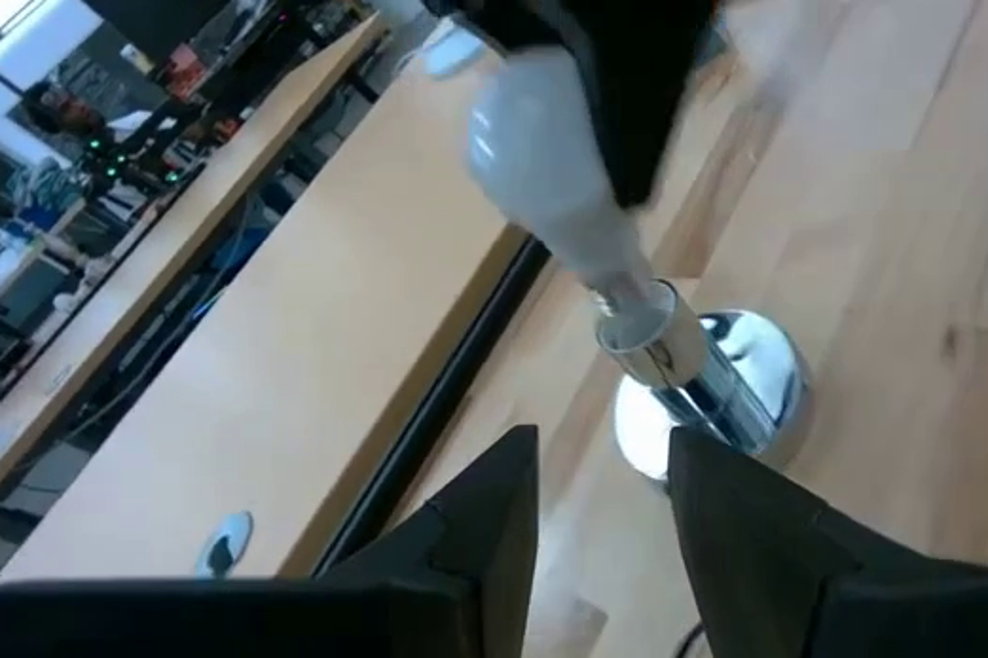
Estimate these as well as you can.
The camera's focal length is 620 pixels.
the round silver socket at 713,383 offset left or right - Right: 62 mm
the round silver socket at 713,383 depth (from camera) - 272 mm
